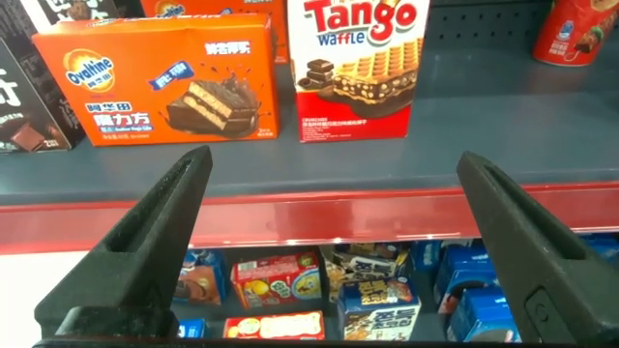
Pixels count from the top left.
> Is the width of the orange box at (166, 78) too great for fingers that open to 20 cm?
no
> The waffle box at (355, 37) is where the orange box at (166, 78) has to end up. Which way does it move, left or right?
right
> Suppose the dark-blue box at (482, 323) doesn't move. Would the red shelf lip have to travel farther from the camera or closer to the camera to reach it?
farther
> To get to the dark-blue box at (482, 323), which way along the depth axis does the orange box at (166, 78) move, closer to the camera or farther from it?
farther
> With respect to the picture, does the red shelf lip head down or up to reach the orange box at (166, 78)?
up
